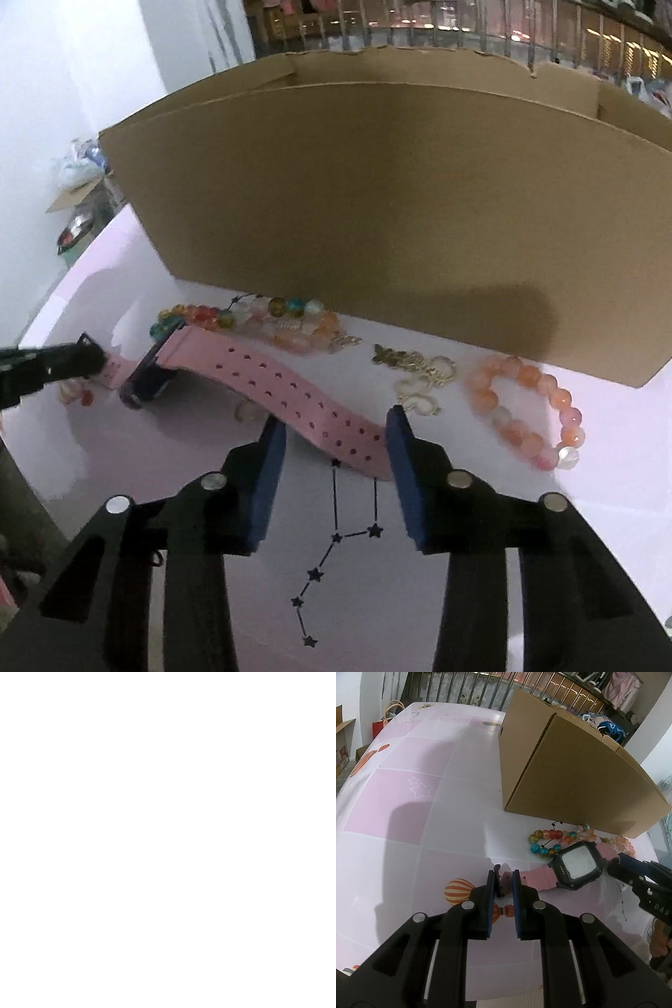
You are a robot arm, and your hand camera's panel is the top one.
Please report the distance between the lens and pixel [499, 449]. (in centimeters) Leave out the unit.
11.7
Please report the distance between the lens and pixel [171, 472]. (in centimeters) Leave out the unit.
13.0
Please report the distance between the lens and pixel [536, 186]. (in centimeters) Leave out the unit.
7.4
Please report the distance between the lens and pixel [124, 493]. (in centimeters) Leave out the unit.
12.5
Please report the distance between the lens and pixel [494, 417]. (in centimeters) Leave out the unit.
12.5
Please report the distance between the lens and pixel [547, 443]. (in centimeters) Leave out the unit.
11.4
